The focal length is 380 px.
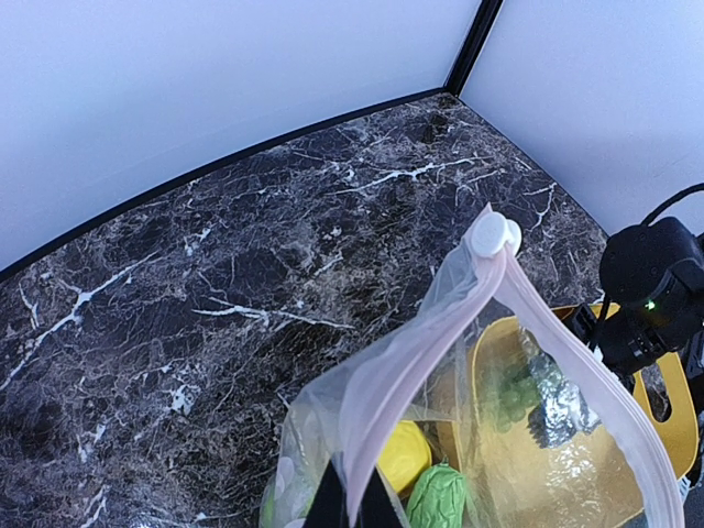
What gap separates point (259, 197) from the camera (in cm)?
46.6

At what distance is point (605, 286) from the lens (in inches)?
8.47

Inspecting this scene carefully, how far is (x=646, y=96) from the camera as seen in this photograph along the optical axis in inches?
18.25

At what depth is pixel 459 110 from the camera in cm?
68.8

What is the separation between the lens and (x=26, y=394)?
0.278m

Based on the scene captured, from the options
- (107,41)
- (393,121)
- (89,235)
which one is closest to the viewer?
(107,41)

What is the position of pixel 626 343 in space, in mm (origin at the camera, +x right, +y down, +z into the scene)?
(231, 63, 243)

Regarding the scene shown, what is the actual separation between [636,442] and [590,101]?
0.692m

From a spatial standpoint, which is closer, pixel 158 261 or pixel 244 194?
pixel 158 261

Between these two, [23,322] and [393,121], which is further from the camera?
[393,121]

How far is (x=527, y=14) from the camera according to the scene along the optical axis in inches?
22.10

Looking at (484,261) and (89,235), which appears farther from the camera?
(89,235)

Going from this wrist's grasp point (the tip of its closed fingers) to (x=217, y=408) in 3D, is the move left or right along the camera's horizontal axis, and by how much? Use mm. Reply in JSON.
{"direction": "left", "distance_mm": 120}

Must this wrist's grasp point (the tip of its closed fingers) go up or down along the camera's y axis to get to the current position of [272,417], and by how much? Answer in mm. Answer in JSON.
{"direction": "down", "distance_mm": 88}

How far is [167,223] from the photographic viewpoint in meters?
0.419

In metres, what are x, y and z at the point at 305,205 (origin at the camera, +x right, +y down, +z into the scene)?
(-0.048, -0.077, 0.475)

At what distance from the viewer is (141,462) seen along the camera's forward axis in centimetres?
28.0

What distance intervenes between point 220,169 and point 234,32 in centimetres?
18.5

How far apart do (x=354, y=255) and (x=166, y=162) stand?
27.5 cm

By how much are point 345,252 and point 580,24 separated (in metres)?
0.603

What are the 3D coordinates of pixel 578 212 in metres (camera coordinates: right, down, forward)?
(0.434, -0.098, 0.601)

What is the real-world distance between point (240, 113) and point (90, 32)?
24.1cm

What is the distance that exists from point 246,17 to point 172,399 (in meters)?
0.421

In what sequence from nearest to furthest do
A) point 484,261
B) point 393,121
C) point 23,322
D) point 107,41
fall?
point 484,261, point 107,41, point 23,322, point 393,121

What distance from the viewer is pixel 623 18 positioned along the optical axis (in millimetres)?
425

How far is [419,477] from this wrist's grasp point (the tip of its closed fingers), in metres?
0.172

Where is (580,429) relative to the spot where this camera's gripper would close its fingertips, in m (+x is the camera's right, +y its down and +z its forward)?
(0.176, 0.069, 0.135)
